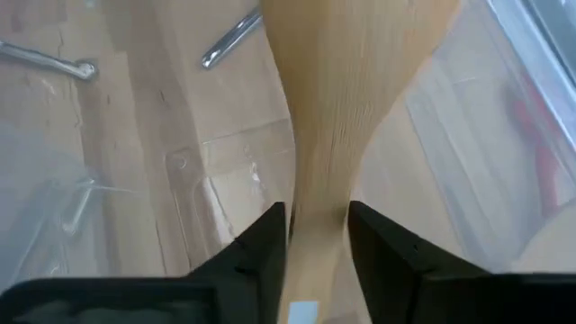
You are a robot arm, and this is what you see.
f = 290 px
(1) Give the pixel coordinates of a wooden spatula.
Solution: column 346, row 107
